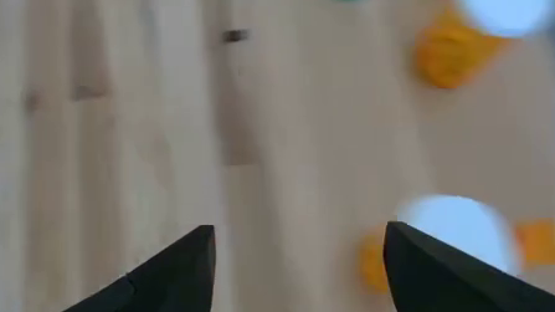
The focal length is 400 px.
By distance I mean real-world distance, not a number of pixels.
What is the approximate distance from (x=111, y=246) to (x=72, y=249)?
0.03 metres

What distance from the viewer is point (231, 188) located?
368 millimetres

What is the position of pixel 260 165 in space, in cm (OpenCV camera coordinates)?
(-1.6, 1.0, 37.8)

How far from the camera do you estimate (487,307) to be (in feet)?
0.21

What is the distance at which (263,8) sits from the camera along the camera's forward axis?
0.26 metres

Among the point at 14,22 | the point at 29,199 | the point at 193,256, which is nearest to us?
the point at 193,256

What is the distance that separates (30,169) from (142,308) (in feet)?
1.17

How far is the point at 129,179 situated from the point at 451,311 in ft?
1.09

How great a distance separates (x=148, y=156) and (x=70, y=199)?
78 millimetres

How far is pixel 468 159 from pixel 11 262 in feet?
1.18

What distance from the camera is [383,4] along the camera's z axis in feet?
0.88

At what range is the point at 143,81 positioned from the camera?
1.284ft

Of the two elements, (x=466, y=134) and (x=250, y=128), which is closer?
(x=466, y=134)

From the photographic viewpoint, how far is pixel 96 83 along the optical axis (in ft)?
1.26

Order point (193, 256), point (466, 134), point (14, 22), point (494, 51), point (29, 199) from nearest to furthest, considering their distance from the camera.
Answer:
1. point (193, 256)
2. point (494, 51)
3. point (466, 134)
4. point (29, 199)
5. point (14, 22)

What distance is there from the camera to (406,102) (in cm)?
24.7

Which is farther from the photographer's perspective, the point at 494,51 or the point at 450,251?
the point at 494,51

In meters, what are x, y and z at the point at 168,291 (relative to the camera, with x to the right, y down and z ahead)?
(-0.019, 0.023, 0.068)

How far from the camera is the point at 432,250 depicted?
86mm

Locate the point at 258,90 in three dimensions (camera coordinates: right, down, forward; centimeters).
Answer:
(-1.1, -3.9, 24.0)

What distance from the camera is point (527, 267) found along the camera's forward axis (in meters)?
0.22

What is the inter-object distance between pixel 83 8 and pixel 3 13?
79mm

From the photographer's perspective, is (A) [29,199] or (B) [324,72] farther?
(A) [29,199]
